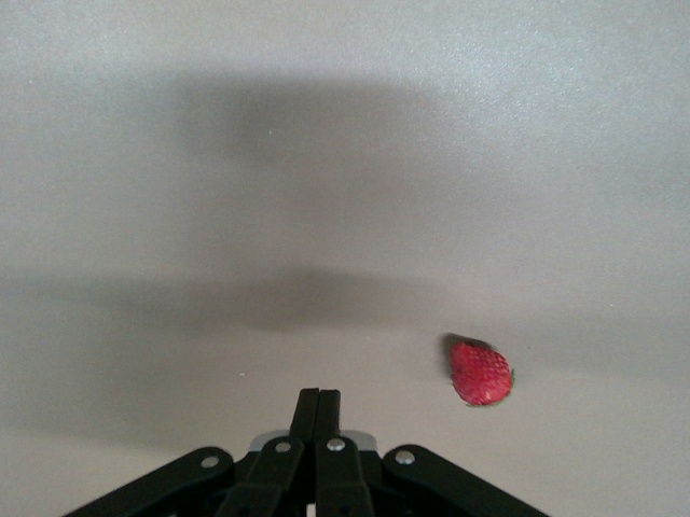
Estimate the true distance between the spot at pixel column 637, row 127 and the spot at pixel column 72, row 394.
36.8 cm
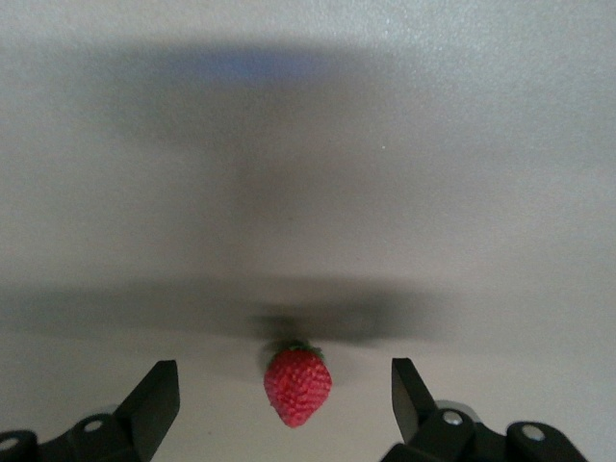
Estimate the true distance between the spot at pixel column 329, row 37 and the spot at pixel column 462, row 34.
4.5 cm
